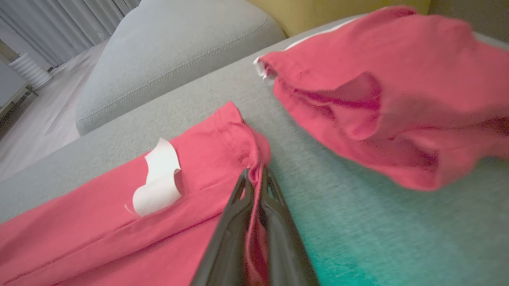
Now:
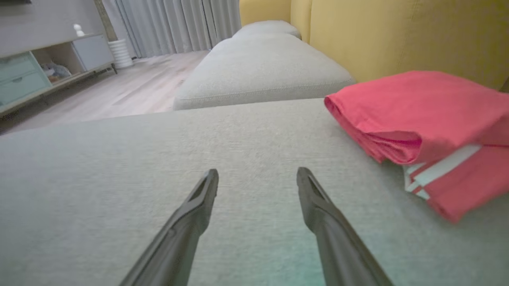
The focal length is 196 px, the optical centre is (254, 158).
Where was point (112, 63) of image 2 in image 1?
[27, 86]
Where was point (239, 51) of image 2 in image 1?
[137, 27]
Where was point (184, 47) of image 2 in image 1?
[99, 35]
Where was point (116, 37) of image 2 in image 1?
[16, 54]
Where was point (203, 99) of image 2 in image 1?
[103, 111]
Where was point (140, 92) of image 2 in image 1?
[68, 109]
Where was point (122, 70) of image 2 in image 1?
[43, 89]
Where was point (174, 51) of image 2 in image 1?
[90, 44]
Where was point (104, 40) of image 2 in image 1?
[4, 63]
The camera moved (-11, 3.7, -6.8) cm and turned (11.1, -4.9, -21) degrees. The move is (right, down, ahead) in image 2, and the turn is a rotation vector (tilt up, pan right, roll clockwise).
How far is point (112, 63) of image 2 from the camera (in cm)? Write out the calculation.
In image 1: (27, 86)
Lens distortion: too large to triangulate
Estimated depth ≈ 248.1 cm
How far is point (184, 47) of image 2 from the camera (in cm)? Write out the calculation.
In image 1: (99, 35)
Lens distortion: too large to triangulate
Estimated depth ≈ 325.0 cm
